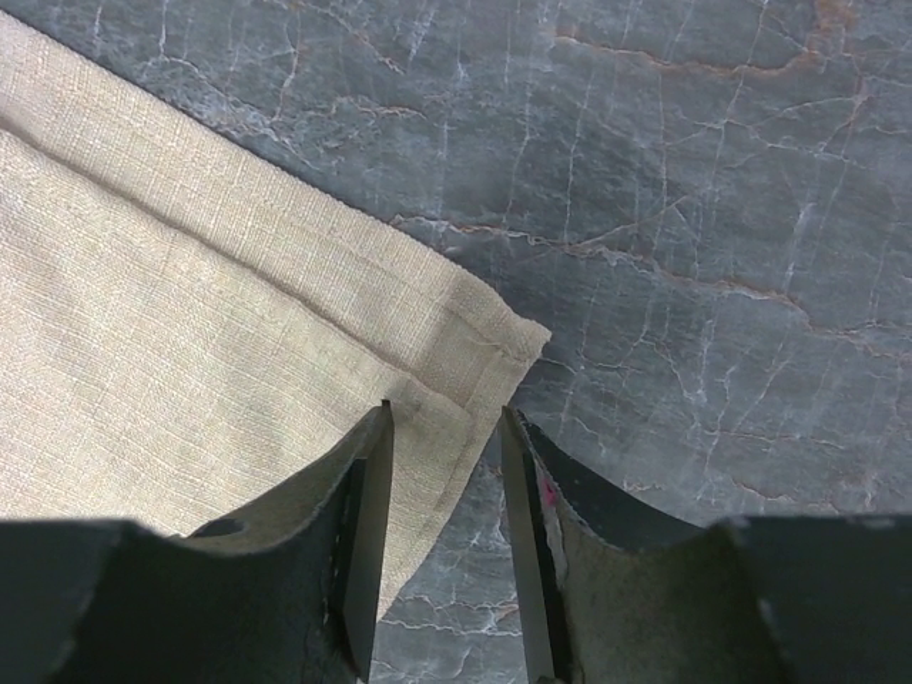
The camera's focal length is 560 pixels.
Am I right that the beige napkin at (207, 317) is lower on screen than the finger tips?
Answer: no
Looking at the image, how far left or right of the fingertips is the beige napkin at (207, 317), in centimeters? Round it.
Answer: left: 6
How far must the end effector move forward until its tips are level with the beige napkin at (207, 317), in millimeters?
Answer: 18
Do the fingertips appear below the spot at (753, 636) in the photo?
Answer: no
